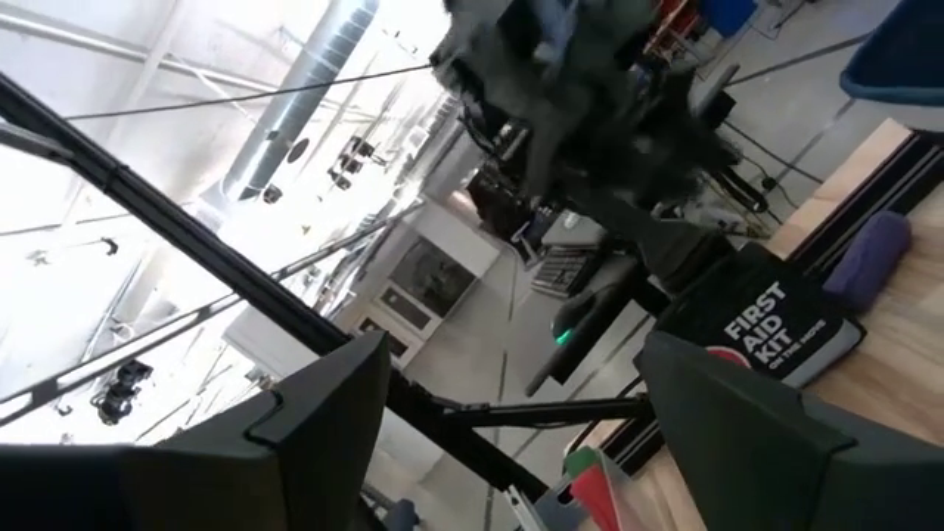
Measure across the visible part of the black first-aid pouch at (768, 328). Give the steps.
True size ≈ 14.1 cm
Edges: (698, 280), (826, 368)
Size in pixels = √((826 - 698)² + (368 - 280)²) = 155 px
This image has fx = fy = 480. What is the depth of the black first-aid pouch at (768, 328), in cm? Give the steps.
Depth = focal length × true size / size in pixels = 480 × 14.1 / 155 = 43.7 cm
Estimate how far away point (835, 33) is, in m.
3.02
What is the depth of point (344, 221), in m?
4.76
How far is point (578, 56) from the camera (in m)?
0.33
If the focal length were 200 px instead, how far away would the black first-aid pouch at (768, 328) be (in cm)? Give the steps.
Depth = focal length × true size / size in pixels = 200 × 14.1 / 155 = 18.2 cm
